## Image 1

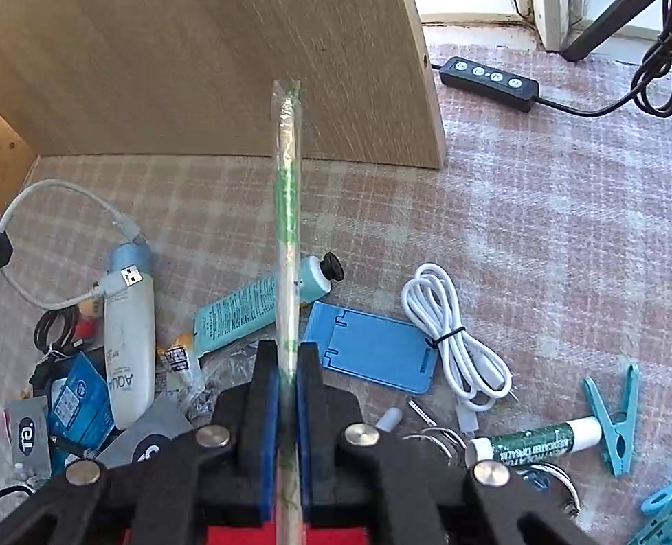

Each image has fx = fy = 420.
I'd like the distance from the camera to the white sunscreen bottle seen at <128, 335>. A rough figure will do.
Roughly 27 cm.
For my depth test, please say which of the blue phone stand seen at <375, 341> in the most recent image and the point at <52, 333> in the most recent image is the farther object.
The point at <52, 333> in the most recent image is the more distant one.
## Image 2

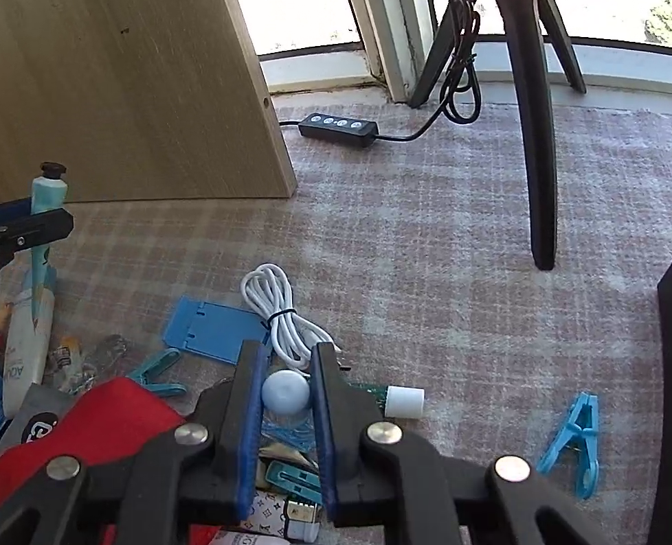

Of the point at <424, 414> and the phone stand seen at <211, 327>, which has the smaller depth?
The point at <424, 414> is nearer the lens.
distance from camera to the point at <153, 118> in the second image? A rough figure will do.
Looks like 28 cm.
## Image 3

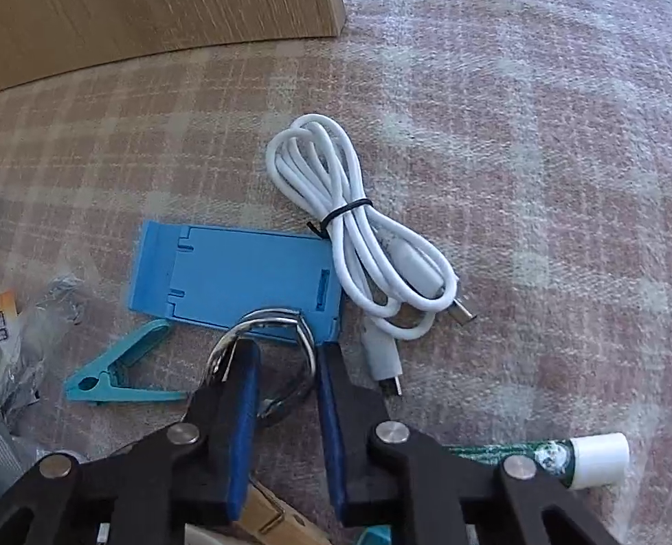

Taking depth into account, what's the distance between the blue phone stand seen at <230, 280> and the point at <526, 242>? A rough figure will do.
Best guess: 10 cm.
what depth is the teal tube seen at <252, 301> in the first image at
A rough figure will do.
About 26 cm from the camera.
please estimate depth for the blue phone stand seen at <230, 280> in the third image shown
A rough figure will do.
I'd estimate 14 cm.
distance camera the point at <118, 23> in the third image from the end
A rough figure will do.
The point at <118, 23> in the third image from the end sits about 21 cm away.
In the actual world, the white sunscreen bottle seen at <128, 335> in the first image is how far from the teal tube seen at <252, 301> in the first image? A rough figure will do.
About 10 cm, straight-line.
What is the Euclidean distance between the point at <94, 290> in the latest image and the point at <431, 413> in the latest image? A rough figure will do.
Approximately 14 cm.
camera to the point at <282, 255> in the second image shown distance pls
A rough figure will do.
Looks like 28 cm.
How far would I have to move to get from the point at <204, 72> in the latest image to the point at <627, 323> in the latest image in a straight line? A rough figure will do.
Just about 20 cm.
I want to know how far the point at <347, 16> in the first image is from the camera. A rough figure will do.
17 cm or so.
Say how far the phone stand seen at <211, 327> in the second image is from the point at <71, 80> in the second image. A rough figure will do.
Around 23 cm.
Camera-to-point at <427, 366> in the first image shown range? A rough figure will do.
I'd say 22 cm.
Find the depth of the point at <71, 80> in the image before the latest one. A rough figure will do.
The depth is 27 cm.
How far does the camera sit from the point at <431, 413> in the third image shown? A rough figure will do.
12 cm, roughly.
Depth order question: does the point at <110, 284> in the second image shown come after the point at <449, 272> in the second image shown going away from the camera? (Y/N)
Y
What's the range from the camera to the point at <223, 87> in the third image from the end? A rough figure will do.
Looks like 25 cm.
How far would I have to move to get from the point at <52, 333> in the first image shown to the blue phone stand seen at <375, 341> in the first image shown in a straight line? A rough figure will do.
32 cm
